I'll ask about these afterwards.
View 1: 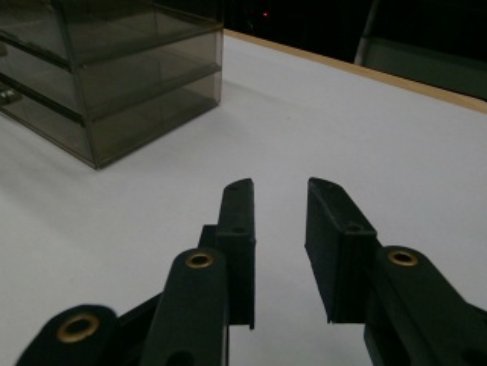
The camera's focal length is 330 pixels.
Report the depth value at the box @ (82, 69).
0.183 m.
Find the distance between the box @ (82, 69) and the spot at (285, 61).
0.281 m.
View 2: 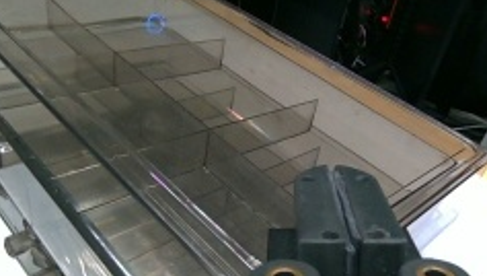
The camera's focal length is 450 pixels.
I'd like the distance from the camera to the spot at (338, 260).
0.074 m.
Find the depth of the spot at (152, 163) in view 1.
0.231 m.
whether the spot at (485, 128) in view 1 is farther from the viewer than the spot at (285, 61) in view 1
No.
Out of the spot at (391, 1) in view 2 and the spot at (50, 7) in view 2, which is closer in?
The spot at (50, 7) in view 2.
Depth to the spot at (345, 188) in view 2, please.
0.095 m.
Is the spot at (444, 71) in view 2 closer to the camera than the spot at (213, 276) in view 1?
No.
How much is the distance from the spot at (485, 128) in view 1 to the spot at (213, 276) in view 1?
0.351 m.
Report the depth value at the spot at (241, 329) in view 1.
0.145 m.
